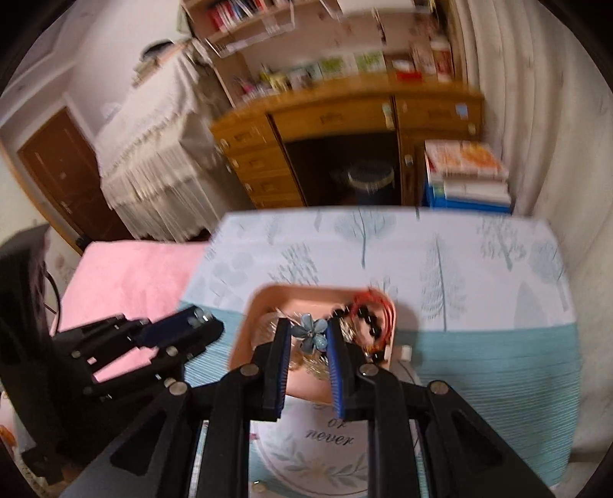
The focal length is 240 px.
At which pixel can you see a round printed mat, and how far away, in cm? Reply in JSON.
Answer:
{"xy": [330, 441], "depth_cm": 20.2}

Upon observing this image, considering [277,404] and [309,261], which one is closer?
[277,404]

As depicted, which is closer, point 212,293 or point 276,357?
point 276,357

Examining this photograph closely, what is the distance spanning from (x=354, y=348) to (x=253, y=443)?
0.234m

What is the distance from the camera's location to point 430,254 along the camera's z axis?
299mm

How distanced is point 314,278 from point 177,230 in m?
1.534

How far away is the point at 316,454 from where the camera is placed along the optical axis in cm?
19.5

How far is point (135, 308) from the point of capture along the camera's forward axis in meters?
0.622

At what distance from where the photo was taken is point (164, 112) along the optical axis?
2.951 feet

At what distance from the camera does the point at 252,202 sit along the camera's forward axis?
142.2 cm

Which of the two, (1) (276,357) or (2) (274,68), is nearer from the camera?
(1) (276,357)

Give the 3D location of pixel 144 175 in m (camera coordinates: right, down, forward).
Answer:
(-1.067, -0.580, 1.178)

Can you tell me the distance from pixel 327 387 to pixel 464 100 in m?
0.923

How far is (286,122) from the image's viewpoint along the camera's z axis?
845mm

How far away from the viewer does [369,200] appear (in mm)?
1094

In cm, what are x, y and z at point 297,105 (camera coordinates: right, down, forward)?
(-3.8, -62.0, 76.6)

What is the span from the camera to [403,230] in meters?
0.337

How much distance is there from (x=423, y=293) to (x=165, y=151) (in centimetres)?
133.9
